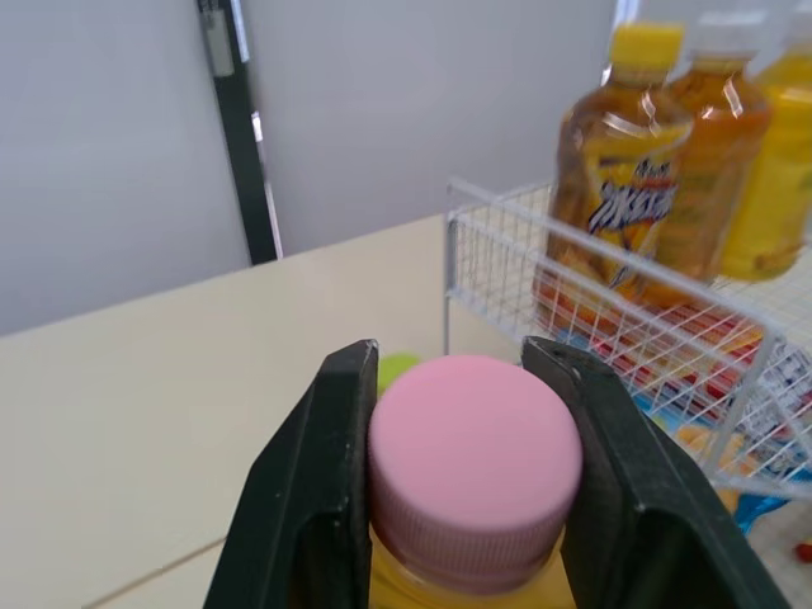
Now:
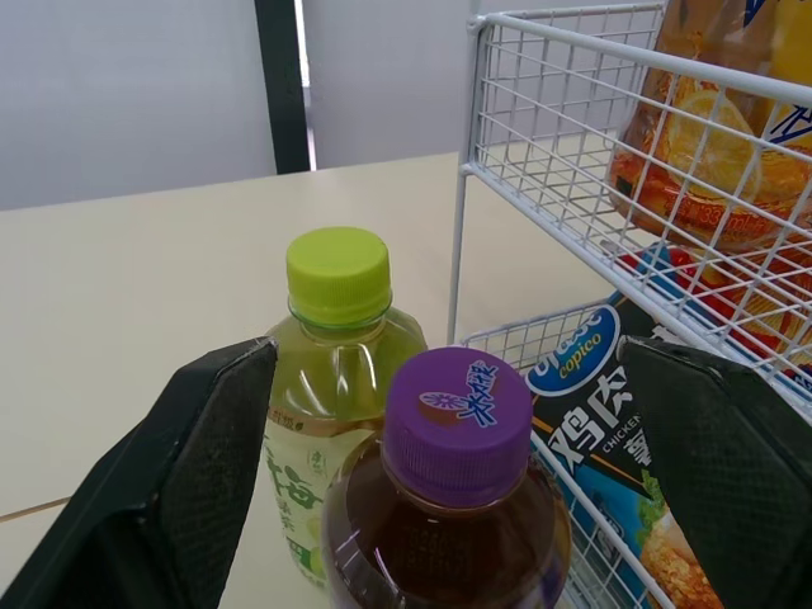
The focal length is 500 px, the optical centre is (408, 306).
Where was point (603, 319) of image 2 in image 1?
hidden
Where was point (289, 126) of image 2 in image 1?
[256, 216]
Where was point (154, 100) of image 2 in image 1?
[137, 212]
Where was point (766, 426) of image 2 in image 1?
on the gripper
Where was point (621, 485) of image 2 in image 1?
hidden
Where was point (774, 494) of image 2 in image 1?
on the gripper
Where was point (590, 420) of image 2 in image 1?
hidden
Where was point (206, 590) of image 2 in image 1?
on the gripper
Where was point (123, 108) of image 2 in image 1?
[110, 222]
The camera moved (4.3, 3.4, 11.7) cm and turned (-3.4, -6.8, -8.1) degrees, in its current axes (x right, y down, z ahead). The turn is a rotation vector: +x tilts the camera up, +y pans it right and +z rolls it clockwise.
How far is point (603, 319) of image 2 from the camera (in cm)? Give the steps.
Match in image 1: hidden, so can't triangulate
Depth ≈ 22.0 cm
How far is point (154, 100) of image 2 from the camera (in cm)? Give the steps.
Match in image 1: (137, 212)
Lens distortion: small
Corrected for the turn = (137, 212) rotated by (3.4, 6.8, 8.1) degrees = (223, 155)
Parallax in x = 223 - 154 = 69 px
Pixels from centre = 223 - 408 = -185 px
Depth = (focal length · move right - pixels from centre · move ahead) / parallax = (500 · 4.3 - (-185) · 11.7) / 69 = (2150 - (-2164.5)) / 69 = 4314.5 / 69 = 62.5 cm
